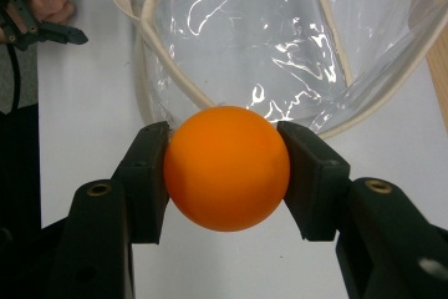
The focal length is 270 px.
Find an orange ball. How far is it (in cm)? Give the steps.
Pixel: (227, 176)
Endpoints: (182, 213), (270, 124)
Size in pixels = √((270 - 182)² + (213 - 124)²) = 125 px
True size ≈ 4.3 cm
Depth = focal length · true size / size in pixels = 270 · 4.3 / 125 = 9.3 cm
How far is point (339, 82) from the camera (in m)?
0.32
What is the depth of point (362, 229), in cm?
6.4
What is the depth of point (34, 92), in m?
1.13
